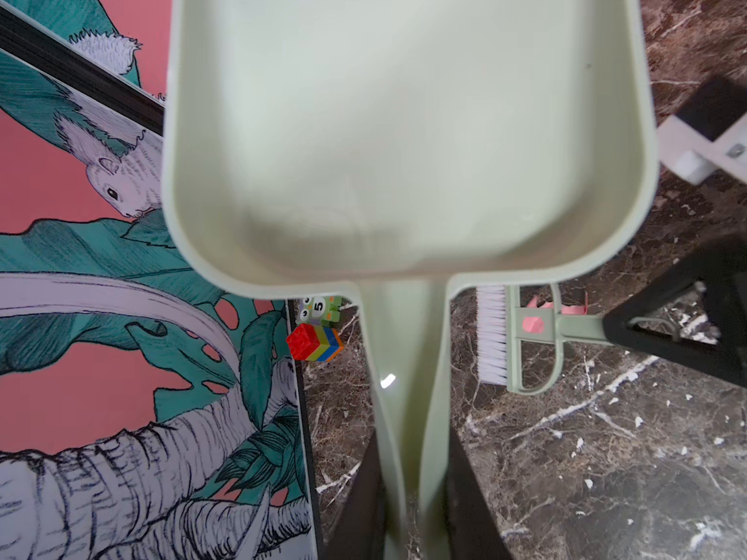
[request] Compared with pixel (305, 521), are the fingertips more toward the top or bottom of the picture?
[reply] Top.
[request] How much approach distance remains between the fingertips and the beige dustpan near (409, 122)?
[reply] 0.051 metres.
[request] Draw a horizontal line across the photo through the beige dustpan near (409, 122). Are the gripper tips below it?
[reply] Yes.
